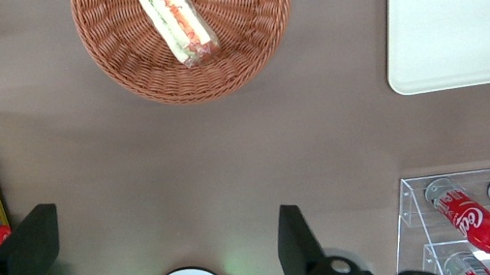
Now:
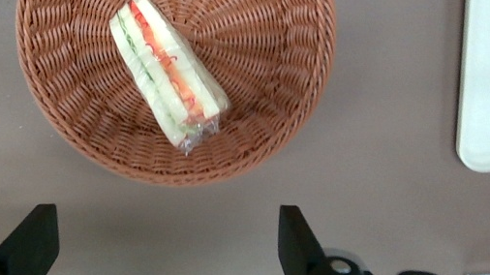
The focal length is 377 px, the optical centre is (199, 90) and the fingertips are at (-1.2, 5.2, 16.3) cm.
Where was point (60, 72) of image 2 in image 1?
[99, 23]
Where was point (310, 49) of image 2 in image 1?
[274, 3]
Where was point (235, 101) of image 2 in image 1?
[224, 43]
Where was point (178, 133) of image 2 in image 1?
[184, 55]
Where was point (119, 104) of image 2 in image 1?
[140, 47]
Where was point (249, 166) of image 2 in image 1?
[233, 87]
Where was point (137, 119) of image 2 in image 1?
[153, 59]
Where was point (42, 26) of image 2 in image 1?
out of view
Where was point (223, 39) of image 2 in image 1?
out of view
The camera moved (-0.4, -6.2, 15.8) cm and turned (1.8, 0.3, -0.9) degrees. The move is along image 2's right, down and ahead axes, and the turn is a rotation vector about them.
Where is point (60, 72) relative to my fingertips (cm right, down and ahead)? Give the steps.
Match in image 1: (99, 23)
Lens distortion: small
Without the rotation = (99, 23) rotated by (-1.8, -0.3, 0.9) degrees = (98, 34)
Disparity in x = 98 - 60 = 38 px
Pixels from centre = 98 - 199 = -101 px
Depth = (focal length · move right - pixels from centre · move ahead) / disparity = (377 · (-0.4) - (-101) · 15.8) / 38 = (-150.8 - (-1595.8)) / 38 = 1445 / 38 = 38.0 cm
Right of the camera = (x - centre x) · depth / focal length = (60 - 199) · 38.0 / 377 = -14.0 cm
Down from the camera = (y - centre y) · depth / focal length = (72 - 90) · 38.0 / 377 = -1.8 cm
From the fingertips = (right, down, depth) - fingertips = (-14.0, -1.8, 38.0) - (-1.2, 5.2, 16.3) = (-12.8, -7.0, 21.7) cm
If I closed now, would that point be between the fingertips? no
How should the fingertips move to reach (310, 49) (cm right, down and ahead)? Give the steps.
Match in image 1: (274, 3)
Lens distortion: small
Without the rotation = (274, 3) rotated by (-1.8, -0.3, 0.9) degrees = (273, 17)
Disparity in x = 273 - 310 = -37 px
Pixels from centre = 273 - 199 = 74 px
Depth = (focal length · move right - pixels from centre · move ahead) / disparity = (377 · (-0.4) - 74 · 15.8) / (-37) = (-150.8 - 1169.2) / (-37) = -1320 / (-37) = 35.7 cm
Right of the camera = (x - centre x) · depth / focal length = (310 - 199) · 35.7 / 377 = 10.5 cm
Down from the camera = (y - centre y) · depth / focal length = (49 - 90) · 35.7 / 377 = -3.9 cm
From the fingertips = (right, down, depth) - fingertips = (10.5, -3.9, 35.7) - (-1.2, 5.2, 16.3) = (11.7, -9.1, 19.4) cm
If I closed now, would that point be between the fingertips? no
